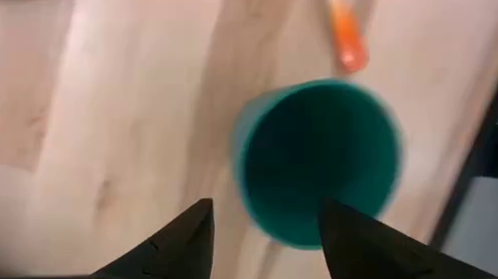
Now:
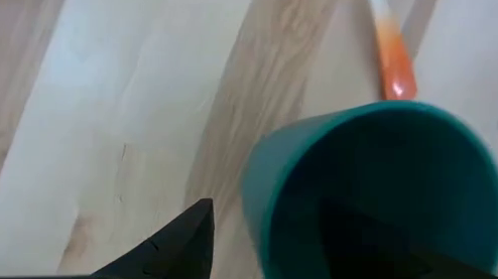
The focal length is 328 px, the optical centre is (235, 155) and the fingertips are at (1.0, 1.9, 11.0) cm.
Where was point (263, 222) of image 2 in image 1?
[241, 174]
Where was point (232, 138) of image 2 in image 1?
[219, 107]
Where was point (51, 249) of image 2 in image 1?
[85, 205]
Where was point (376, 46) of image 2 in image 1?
[331, 25]
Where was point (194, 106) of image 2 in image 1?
[184, 87]
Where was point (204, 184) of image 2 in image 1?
[200, 145]
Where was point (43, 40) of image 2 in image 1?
[62, 38]
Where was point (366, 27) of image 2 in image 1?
[322, 10]
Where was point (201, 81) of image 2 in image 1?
[189, 64]
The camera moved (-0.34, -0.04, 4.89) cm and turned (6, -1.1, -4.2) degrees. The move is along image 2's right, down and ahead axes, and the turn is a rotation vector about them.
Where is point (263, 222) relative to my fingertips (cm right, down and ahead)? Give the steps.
In image 1: (241, 174)
Lens distortion: small
Corrected for the turn = (241, 174) rotated by (-6, 1.1, 4.2) degrees = (245, 209)
Parallax in x = 245 − 263 = -18 px
Pixels from centre = 245 − 235 = 10 px
Depth = (focal length × move right − pixels from centre × move ahead) / parallax = (328 × (-0.34) − 10 × 4.89) / (-18) = (-111.52 − 48.9) / (-18) = -160.42 / (-18) = 8.9 cm
Right of the camera = (x − centre x) × depth / focal length = (263 − 235) × 8.9 / 328 = 0.8 cm
Down from the camera = (y − centre y) × depth / focal length = (222 − 155) × 8.9 / 328 = 1.8 cm
Offset = (right, down, depth) − fingertips = (0.8, 1.8, 8.9) − (1.0, 1.9, 11.0) = (-0.2, -0.1, -2.1) cm
Is that point where the fingertips would close? yes
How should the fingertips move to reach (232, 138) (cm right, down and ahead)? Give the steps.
In image 1: (219, 107)
Lens distortion: small
Corrected for the turn = (219, 107) rotated by (-6, 1.1, 4.2) degrees = (228, 141)
Parallax in x = 228 − 232 = -4 px, too small to triangulate
Estimated depth ≈ 18.2 cm
Right of the camera = (x − centre x) × depth / focal length = (232 − 235) × 18.2 / 328 = -0.2 cm
Down from the camera = (y − centre y) × depth / focal length = (138 − 155) × 18.2 / 328 = -0.9 cm
Offset = (right, down, depth) − fingertips = (-0.2, -0.9, 18.2) − (1.0, 1.9, 11.0) = (-1.2, -2.8, 7.2) cm
Is that point where the fingertips would close? no
